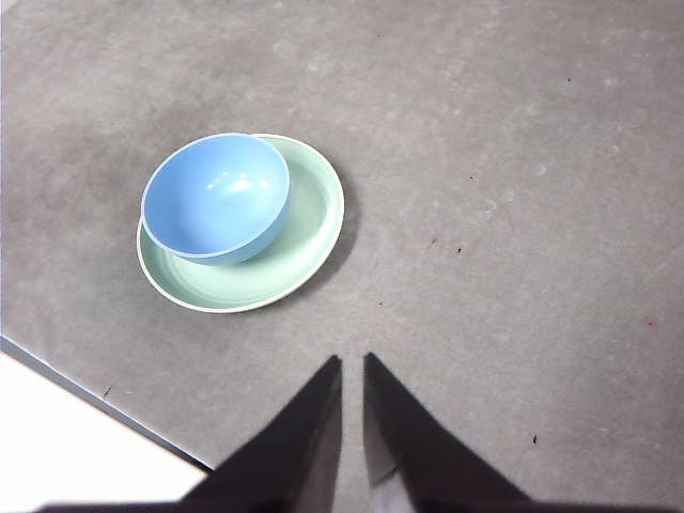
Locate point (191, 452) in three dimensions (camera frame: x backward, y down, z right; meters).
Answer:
(-0.381, 0.155, -0.125)

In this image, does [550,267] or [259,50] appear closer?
[550,267]

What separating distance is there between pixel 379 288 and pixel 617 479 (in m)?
0.223

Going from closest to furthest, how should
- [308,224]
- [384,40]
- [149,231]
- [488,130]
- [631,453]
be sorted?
[631,453], [149,231], [308,224], [488,130], [384,40]

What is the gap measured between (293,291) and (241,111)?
0.245 m

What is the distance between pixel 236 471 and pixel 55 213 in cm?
54.4

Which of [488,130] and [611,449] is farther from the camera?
[488,130]

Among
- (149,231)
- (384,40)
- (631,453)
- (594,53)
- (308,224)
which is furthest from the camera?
(384,40)

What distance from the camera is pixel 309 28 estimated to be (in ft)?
2.020

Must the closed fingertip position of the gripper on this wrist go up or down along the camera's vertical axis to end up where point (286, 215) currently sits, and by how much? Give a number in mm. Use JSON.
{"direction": "up", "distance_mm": 66}

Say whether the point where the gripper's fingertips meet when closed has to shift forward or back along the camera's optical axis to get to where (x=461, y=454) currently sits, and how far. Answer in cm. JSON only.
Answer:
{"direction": "back", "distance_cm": 4.6}

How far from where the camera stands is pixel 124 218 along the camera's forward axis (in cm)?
50.5

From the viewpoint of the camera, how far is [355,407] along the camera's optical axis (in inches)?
14.98

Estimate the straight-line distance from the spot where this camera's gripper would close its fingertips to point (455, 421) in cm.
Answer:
27.4

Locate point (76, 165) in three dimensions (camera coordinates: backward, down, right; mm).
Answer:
(-550, -102, -311)

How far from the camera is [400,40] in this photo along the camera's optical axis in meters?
0.582

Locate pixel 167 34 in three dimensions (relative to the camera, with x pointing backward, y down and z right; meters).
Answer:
(-0.648, -0.295, -0.245)

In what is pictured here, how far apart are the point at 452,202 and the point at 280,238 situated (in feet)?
0.552

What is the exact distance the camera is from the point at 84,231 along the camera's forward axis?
19.79 inches

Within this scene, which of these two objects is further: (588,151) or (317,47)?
(317,47)

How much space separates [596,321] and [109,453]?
406 mm

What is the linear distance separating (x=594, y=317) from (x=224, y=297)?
1.017ft

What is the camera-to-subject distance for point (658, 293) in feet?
1.294

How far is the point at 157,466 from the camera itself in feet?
1.244

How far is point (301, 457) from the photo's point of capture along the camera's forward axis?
0.076m

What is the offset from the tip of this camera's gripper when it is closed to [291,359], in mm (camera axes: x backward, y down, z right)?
(-283, 59, -51)

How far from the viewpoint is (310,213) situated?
18.47 inches
